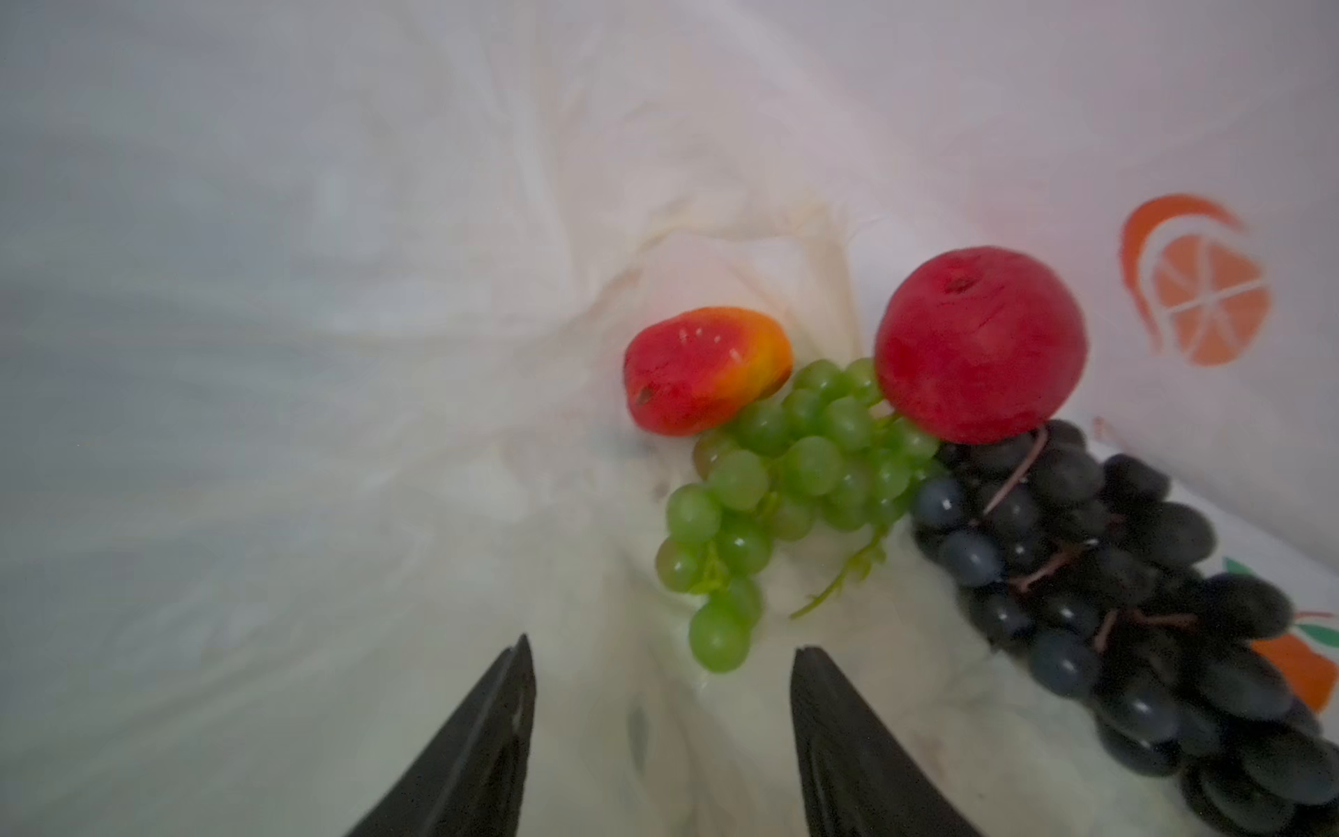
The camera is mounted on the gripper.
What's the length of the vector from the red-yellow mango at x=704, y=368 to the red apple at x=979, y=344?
about 84 millimeters
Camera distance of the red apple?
about 141 millimeters
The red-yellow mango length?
about 65 millimeters
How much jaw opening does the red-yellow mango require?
about 41 millimeters
